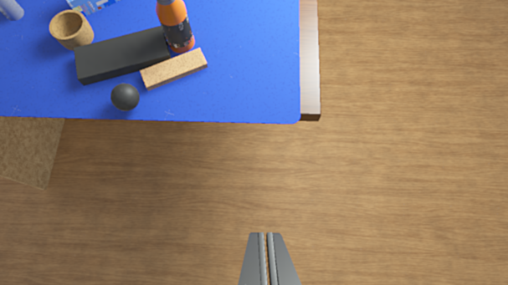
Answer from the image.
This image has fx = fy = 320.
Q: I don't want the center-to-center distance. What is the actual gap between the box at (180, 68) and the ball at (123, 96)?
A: 15 millimetres.
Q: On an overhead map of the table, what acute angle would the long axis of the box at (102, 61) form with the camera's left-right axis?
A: 17°.
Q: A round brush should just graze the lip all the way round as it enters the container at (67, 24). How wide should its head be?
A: 51 millimetres.
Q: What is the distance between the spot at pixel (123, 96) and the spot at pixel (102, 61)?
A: 93 millimetres.
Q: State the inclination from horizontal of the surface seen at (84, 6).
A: 90°.
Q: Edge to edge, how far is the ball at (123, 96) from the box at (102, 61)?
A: 34 millimetres.
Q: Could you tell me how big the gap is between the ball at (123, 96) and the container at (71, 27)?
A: 120 millimetres.
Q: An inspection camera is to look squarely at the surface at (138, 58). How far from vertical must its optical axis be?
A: 1°.
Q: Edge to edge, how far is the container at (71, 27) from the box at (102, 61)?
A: 8 millimetres.
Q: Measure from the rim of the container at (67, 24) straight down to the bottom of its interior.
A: 32 millimetres.
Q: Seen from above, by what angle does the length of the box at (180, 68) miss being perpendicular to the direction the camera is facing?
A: 25°.
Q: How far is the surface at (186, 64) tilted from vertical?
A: 90°.
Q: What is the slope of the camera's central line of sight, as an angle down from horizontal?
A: 70°.
